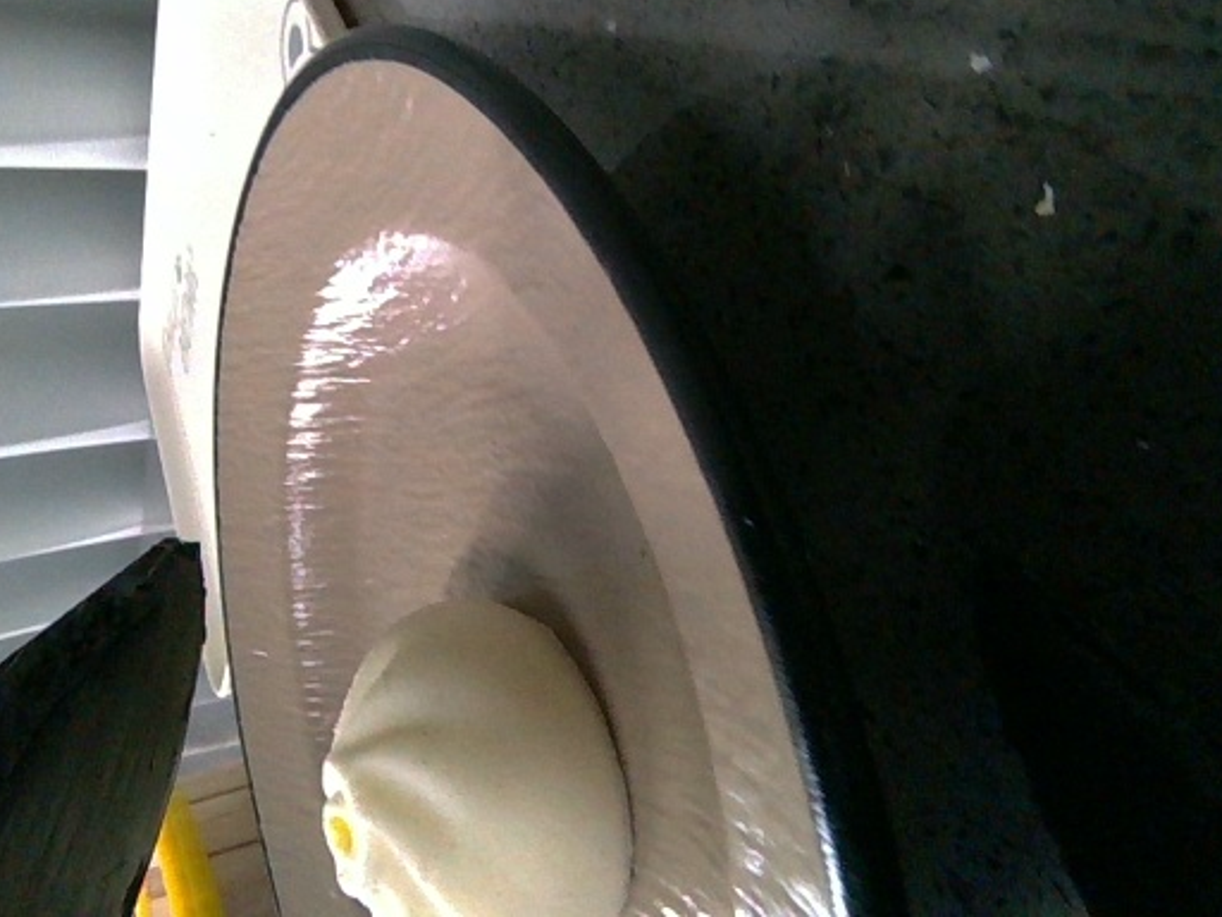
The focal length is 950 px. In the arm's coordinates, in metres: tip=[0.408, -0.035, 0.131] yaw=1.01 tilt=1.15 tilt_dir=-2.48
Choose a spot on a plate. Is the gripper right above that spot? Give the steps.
Plate: at (468, 404)
Spot straight below the gripper: (898, 503)
Gap right in the image ≈ -0.077 m
Gap up in the image ≈ -0.003 m
Image right, in the arm's axes = (cos(yaw), sin(yaw)) = (cos(1.01), sin(1.01)) = (0.532, 0.847)
Image up, in the arm's axes = (-sin(yaw), cos(yaw)) = (-0.847, 0.532)
Move = gap right × image right + gap up × image up = -0.077 × (0.532, 0.847) + (-0.003) × (-0.847, 0.532) = (-0.038, -0.067) m
Target = tip + move = (0.408, -0.035) + (-0.038, -0.067) = (0.370, -0.102) m
Distance to move = √((-0.038)² + (-0.067)²) = 0.077 m
Lined up (within 0.02 m)? 0.077 ≥ 0.02, so no
